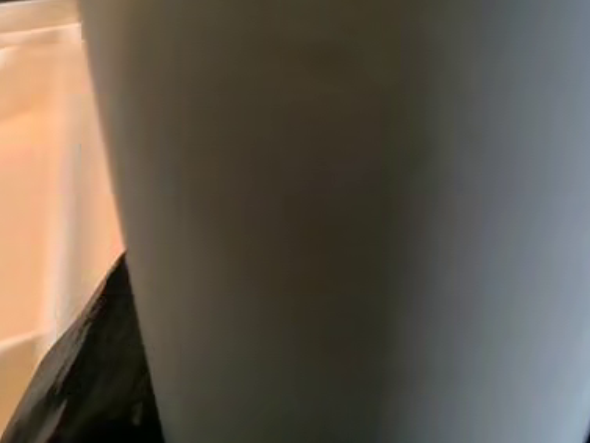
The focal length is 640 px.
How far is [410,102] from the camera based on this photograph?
4.5cm

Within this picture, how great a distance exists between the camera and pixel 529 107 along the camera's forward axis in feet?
0.15

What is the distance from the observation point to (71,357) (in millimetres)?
65

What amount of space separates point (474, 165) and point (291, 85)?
15mm

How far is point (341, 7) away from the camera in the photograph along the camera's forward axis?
0.138 ft

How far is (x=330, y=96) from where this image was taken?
0.148 feet

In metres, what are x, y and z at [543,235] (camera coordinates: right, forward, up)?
(0.020, 0.051, -0.001)

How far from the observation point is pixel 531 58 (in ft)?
0.14

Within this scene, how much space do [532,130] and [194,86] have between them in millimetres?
26

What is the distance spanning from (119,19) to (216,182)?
1.6 cm

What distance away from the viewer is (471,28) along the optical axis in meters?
0.04

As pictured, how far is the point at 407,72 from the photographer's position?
4.4 centimetres

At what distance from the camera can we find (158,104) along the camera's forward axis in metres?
0.05

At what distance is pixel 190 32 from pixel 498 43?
22 mm

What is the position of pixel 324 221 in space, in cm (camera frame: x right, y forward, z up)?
(0.2, 5.0, 0.0)

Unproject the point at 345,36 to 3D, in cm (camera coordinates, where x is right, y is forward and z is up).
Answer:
(0.3, 4.3, 1.3)
